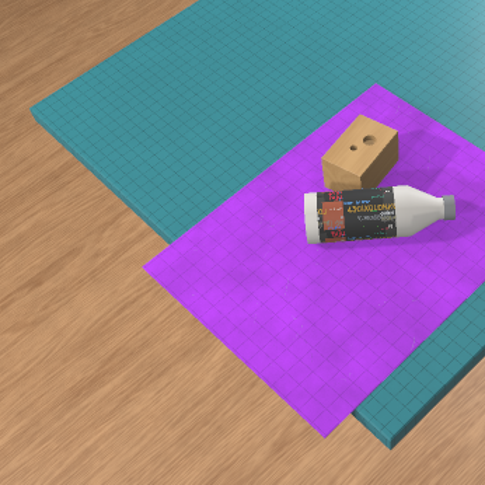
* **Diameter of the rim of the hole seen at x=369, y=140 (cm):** 1.7
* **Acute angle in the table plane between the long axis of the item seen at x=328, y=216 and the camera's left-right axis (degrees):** 1
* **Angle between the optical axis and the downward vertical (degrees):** 36
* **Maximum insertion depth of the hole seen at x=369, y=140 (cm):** 0.9
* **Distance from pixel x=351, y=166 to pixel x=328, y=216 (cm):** 8.0
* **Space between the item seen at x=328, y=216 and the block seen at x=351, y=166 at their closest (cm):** 0.7
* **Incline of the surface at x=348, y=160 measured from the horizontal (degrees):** 1
